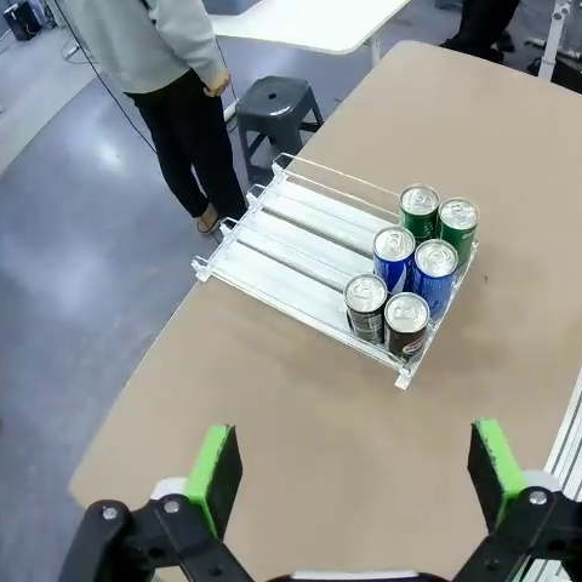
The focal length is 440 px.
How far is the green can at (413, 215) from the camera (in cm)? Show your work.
Real span ~ 4.7 cm
Edges: (400, 215), (437, 215)
Apparent span = 437 - 400 = 37 px
Depth = focal length * real span / apparent span = 440 * 4.7 / 37 = 55.9 cm
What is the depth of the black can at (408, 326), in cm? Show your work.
Real span ~ 4.7 cm
Edges: (386, 326), (427, 326)
Apparent span = 427 - 386 = 41 px
Depth = focal length * real span / apparent span = 440 * 4.7 / 41 = 50.4 cm
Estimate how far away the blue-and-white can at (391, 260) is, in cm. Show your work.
Real span ~ 4.6 cm
Edges: (374, 260), (411, 260)
Apparent span = 411 - 374 = 37 px
Depth = focal length * real span / apparent span = 440 * 4.6 / 37 = 54.7 cm
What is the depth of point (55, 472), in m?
1.373
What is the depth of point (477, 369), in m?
0.588
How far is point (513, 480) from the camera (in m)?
0.104
